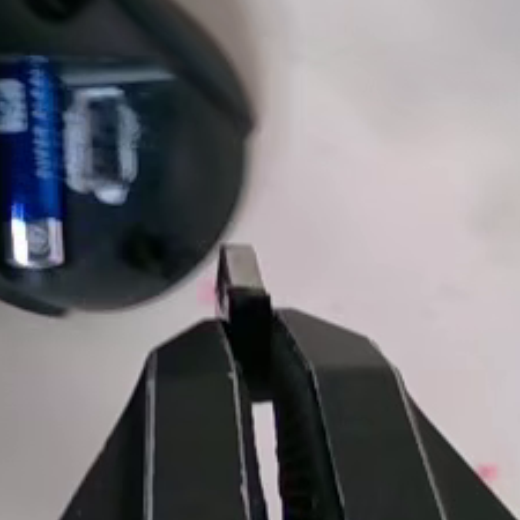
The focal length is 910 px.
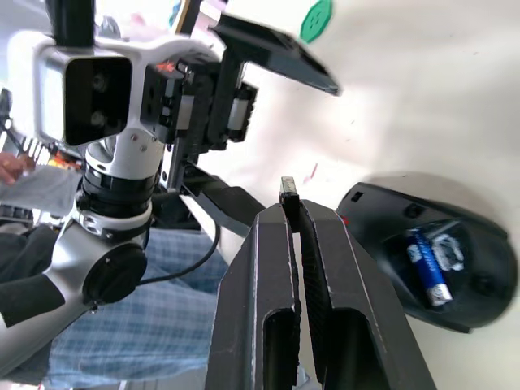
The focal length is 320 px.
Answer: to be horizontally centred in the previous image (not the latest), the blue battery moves right.
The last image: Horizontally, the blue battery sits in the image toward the right.
